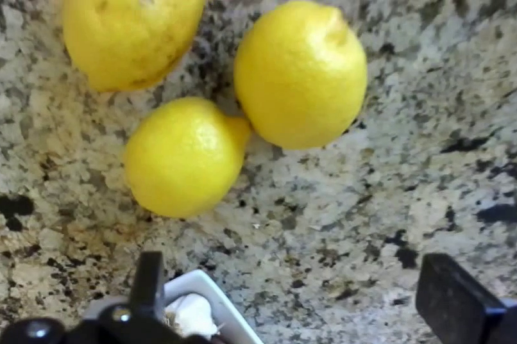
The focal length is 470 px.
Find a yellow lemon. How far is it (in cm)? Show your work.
Position in the image: (127, 36)
Opposite edges: (65, 45), (190, 45)
Size in pixels = 190 - 65 = 125 px
True size ≈ 5.3 cm
Distance = focal length * true size / size in pixels = 470 * 5.3 / 125 = 19.9 cm
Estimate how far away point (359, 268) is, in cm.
33.8
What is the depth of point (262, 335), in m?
0.371
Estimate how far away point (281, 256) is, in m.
0.328
